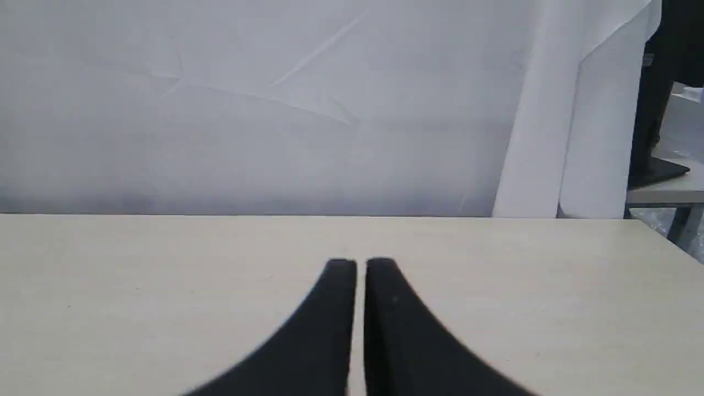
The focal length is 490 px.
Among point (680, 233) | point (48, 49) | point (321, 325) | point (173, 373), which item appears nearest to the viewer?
point (321, 325)

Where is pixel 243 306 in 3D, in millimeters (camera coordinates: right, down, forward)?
(-108, 118, 487)

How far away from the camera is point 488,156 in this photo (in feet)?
2.28

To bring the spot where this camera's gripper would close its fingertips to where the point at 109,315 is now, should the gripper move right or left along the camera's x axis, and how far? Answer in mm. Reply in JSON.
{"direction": "left", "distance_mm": 229}

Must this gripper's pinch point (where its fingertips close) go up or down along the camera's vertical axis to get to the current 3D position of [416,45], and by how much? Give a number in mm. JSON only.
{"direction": "up", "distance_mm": 208}

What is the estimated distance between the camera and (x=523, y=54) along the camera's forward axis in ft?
2.11

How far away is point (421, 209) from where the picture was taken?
2.389 feet

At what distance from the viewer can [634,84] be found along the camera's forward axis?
624 mm

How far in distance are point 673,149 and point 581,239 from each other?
1.201ft

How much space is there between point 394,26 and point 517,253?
326mm

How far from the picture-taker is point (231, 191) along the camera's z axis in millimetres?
706

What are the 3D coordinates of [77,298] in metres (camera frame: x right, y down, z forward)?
(-0.270, 0.110, 0.485)

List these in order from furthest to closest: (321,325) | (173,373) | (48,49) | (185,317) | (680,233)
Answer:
(680,233)
(48,49)
(185,317)
(173,373)
(321,325)

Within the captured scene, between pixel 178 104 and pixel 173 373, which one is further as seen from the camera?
pixel 178 104

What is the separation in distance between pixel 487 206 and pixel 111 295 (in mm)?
503

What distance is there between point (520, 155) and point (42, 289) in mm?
592

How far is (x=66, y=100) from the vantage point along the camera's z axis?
64.4 centimetres

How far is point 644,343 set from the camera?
0.46 m

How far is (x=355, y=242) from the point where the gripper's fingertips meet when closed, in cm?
50.4

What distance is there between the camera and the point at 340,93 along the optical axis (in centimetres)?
65.9

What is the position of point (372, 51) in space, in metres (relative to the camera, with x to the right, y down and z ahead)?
(0.025, -0.175, 0.640)

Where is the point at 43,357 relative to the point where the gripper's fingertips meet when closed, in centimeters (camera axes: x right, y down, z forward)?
(-25.7, 11.4, 28.6)

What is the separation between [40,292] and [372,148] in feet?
1.39

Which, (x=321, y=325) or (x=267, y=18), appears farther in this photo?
(x=267, y=18)

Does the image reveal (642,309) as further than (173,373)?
Yes

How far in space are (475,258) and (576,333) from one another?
152mm

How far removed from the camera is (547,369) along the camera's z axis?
420 millimetres
